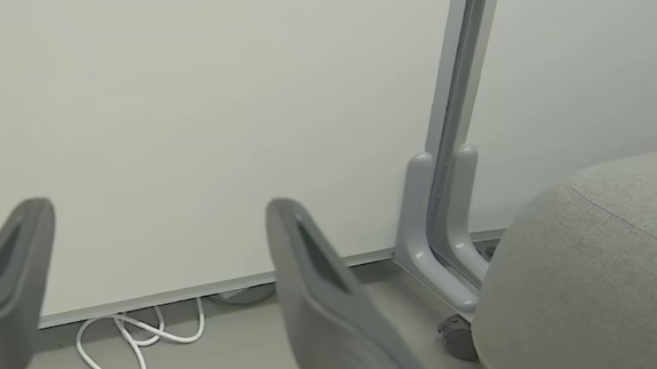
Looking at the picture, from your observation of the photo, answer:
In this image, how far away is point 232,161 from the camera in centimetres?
74.2

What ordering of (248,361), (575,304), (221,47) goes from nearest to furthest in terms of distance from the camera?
1. (575,304)
2. (221,47)
3. (248,361)

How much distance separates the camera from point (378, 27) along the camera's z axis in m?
0.762

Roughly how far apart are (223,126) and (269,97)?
2.76 inches

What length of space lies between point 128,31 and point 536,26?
58.8cm

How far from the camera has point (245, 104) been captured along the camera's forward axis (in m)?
0.715

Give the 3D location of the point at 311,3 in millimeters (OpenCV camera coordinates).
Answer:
(-21, -223, 701)

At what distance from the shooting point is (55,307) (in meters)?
0.704

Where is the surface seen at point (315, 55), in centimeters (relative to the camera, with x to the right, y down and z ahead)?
(-1.6, -16.6, 73.5)

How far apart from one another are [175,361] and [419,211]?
0.441m

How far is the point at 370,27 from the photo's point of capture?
2.483 feet

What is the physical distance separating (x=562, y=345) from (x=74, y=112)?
55.5cm

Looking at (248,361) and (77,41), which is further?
(248,361)

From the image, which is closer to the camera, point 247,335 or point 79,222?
point 79,222

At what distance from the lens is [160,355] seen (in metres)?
0.778

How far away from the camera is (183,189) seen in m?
0.724

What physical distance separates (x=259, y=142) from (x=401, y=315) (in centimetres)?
36.5

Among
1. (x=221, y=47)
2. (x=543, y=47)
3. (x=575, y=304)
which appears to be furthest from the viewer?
(x=543, y=47)

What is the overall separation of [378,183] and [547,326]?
340 mm

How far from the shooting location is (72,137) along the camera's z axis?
619 millimetres

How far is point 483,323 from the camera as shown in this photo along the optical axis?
68.4 centimetres

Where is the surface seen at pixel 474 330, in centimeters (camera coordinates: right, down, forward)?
(16.3, 16.9, 70.8)

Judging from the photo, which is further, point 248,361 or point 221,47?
point 248,361
